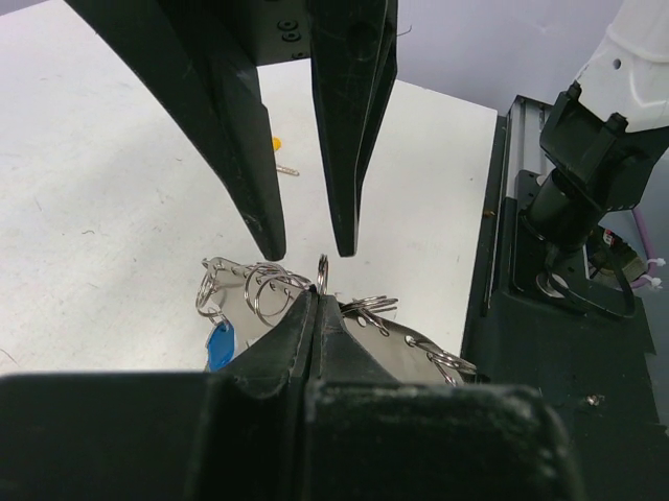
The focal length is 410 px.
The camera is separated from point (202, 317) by 306 mm.
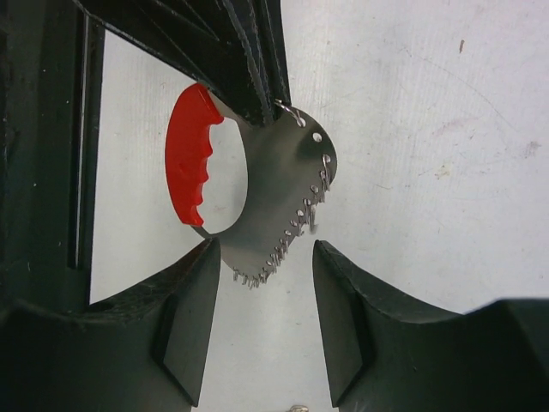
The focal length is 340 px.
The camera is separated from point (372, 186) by 347 mm.
